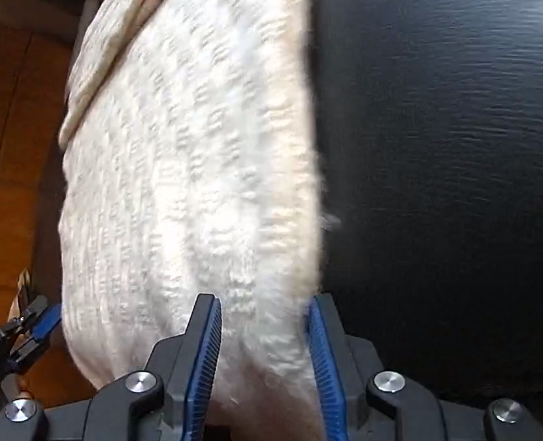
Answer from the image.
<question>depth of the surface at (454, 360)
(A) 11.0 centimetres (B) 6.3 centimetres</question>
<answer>A</answer>
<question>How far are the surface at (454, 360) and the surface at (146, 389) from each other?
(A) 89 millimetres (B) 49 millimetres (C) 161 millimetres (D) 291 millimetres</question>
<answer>A</answer>
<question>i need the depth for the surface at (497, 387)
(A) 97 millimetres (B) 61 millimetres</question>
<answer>A</answer>
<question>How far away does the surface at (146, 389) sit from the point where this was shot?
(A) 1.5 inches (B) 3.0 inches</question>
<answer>B</answer>
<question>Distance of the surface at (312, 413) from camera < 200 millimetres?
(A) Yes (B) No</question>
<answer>A</answer>
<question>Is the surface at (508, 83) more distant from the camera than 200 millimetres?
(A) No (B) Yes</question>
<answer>A</answer>
